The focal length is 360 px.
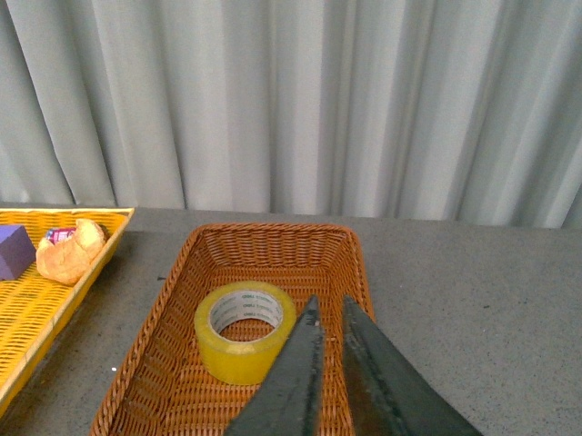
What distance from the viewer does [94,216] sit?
0.59 meters

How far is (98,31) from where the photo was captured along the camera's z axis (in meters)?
0.54

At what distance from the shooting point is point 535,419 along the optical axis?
1.178 feet

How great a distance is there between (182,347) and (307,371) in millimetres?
380

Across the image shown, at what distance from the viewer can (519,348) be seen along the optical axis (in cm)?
43.5

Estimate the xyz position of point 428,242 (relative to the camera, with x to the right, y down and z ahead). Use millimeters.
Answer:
(242, 37, 638)

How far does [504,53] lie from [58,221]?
0.78 metres

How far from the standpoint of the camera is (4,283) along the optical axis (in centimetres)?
51.9

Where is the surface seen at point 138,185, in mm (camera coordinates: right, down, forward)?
(-296, -71, 699)

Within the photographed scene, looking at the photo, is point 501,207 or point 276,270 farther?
point 501,207

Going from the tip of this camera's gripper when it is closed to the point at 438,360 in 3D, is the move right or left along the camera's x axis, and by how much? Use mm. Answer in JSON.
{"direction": "right", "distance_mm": 164}

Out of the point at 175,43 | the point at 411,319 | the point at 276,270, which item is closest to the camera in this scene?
the point at 411,319

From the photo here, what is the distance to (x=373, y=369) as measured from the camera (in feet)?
0.23

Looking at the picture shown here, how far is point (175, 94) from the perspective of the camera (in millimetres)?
629

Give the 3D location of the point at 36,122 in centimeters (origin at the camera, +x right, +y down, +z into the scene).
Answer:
(-45.3, -17.8, 63.8)

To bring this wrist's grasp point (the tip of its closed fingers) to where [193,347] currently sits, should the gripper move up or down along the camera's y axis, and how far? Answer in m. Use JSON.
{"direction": "down", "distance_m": 0.123}

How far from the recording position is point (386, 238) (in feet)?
2.13

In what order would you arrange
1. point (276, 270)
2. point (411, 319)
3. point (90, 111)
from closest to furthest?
point (411, 319) → point (276, 270) → point (90, 111)

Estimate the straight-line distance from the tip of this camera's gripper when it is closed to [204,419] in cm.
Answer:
30.8

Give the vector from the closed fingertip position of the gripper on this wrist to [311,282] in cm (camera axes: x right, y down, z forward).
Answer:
(2.0, 6.4, 41.6)

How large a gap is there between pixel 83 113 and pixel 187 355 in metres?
0.48

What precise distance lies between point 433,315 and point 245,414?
473mm

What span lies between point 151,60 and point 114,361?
452 millimetres

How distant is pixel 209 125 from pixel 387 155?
32.4 cm

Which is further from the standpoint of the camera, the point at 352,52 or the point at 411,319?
the point at 352,52

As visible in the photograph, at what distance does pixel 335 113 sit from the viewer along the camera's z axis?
25.44 inches

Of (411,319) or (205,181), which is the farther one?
(205,181)
